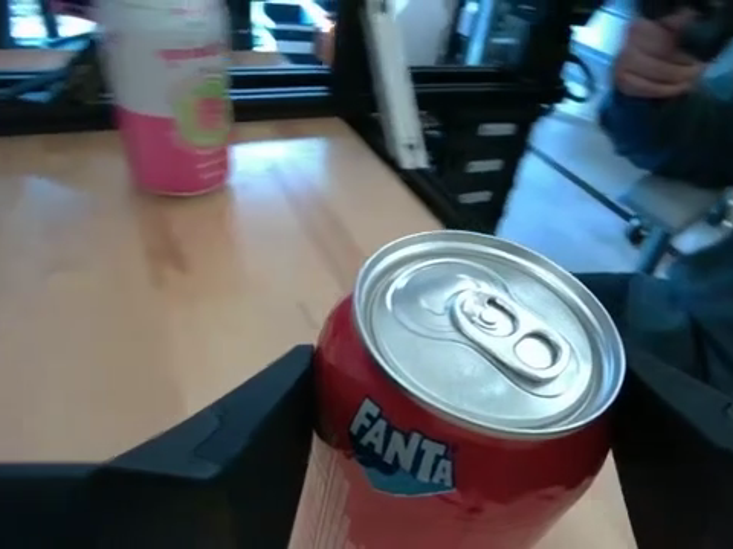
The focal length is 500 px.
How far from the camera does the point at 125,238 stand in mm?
278

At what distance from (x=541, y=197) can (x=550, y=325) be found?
1.69 m

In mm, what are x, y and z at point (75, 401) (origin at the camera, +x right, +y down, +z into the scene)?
(-116, 51, 200)

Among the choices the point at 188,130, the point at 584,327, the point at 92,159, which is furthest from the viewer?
the point at 92,159

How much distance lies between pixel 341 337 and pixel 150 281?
0.20m

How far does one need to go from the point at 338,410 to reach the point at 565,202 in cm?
174.1

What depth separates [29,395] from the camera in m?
0.20

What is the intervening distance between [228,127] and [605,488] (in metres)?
0.30

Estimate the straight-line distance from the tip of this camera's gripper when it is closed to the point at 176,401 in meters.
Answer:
0.14

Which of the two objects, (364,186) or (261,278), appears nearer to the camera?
(261,278)

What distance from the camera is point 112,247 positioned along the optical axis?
0.889 ft

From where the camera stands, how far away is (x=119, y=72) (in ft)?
0.91

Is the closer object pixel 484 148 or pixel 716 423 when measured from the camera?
pixel 716 423

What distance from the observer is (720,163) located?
44.1 centimetres

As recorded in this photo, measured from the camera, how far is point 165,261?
0.27 m

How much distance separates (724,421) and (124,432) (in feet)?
0.64

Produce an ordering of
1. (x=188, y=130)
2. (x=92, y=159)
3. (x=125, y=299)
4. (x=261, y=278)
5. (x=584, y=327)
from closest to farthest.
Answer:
1. (x=584, y=327)
2. (x=125, y=299)
3. (x=261, y=278)
4. (x=188, y=130)
5. (x=92, y=159)

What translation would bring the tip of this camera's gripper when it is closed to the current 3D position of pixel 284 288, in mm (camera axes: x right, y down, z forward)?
(-58, -13, 155)

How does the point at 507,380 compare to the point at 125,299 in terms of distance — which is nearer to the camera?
the point at 507,380

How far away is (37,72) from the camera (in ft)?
1.18

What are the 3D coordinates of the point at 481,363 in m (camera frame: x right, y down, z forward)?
(0.019, 0.015, 0.082)

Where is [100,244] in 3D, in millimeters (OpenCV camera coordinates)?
(-144, -16, 272)

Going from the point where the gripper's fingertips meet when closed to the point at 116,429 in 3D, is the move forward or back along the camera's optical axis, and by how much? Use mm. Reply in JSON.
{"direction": "forward", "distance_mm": 85}

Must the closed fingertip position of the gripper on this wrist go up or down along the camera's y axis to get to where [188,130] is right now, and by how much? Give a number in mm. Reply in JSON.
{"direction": "up", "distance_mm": 105}

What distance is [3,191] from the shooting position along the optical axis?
0.30 metres

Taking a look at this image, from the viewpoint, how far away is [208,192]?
0.32m
